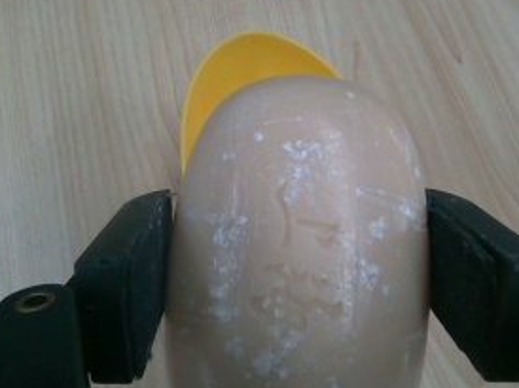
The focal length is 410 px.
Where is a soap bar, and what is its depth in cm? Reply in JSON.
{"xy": [298, 282], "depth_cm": 7.1}
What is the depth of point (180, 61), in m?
0.227
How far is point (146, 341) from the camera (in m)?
0.074
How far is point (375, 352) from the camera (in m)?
0.071
